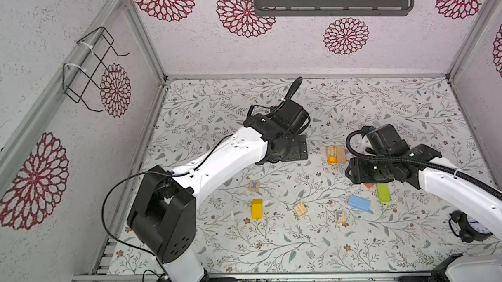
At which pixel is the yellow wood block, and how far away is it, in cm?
(257, 205), 88.4 cm
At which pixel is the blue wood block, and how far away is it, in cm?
(354, 201), 90.2 cm
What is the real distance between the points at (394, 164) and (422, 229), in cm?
35.2
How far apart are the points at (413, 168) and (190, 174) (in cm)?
40.5
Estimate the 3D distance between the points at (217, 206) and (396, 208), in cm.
52.5
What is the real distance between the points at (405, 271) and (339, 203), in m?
0.238
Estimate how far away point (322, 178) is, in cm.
96.1
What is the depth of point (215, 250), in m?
0.824
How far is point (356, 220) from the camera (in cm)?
87.4
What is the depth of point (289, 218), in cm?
88.3
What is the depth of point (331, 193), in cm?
92.8
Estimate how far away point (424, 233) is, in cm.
85.5
